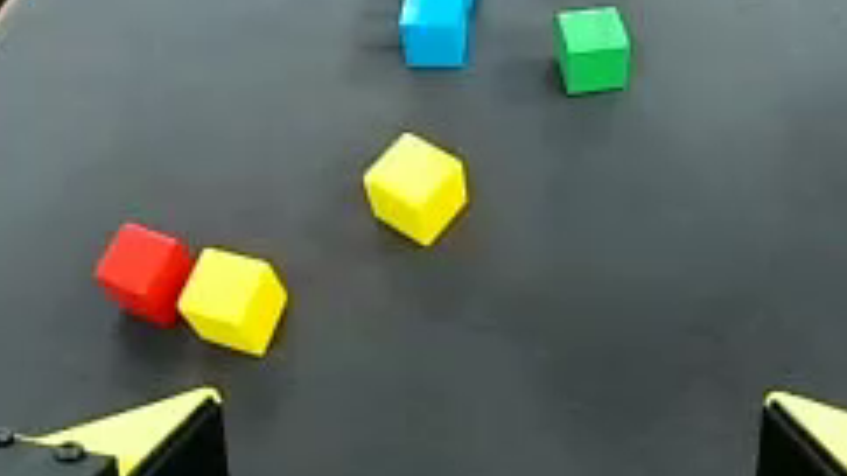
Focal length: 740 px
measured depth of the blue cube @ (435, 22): 36.9 cm
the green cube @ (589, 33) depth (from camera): 35.9 cm
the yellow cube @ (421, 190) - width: 4.0 cm
